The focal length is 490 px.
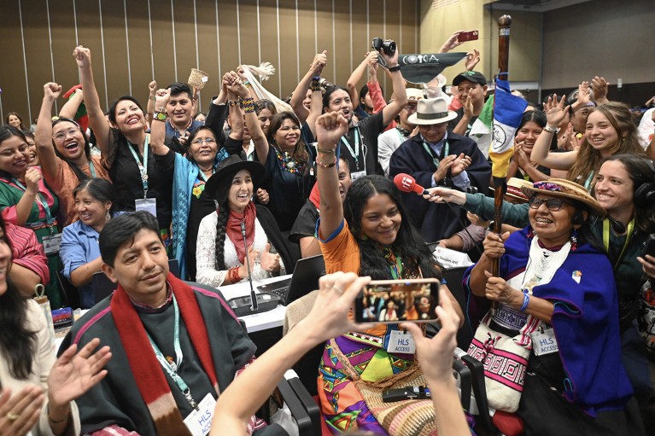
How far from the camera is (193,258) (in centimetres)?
339

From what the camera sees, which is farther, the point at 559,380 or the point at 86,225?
the point at 86,225

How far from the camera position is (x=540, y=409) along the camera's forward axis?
82.7 inches

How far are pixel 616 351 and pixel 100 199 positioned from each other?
282cm

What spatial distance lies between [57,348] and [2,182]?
160 centimetres

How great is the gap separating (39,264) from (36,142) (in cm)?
98

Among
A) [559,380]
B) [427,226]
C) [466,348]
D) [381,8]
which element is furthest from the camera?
[381,8]

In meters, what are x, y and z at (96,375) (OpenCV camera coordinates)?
(-0.69, 0.47, 1.48)

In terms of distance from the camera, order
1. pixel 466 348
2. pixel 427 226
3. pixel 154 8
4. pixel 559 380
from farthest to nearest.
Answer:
pixel 154 8
pixel 427 226
pixel 466 348
pixel 559 380

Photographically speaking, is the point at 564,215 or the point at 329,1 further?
the point at 329,1

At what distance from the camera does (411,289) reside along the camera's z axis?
3.69ft

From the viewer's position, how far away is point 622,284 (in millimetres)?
2402

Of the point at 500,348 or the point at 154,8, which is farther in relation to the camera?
the point at 154,8

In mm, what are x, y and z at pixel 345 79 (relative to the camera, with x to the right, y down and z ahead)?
(403, -3112, 11086)

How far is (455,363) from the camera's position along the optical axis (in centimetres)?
202

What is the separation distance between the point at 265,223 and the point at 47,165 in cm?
151

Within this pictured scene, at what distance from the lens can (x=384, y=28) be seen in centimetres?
1115

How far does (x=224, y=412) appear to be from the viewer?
3.26ft

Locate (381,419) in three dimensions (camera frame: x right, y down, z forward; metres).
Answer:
(0.21, 0.77, 1.88)

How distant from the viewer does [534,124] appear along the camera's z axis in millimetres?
4020

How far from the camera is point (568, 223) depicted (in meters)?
2.22

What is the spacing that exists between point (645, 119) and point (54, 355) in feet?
17.6

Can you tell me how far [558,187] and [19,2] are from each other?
9311 millimetres
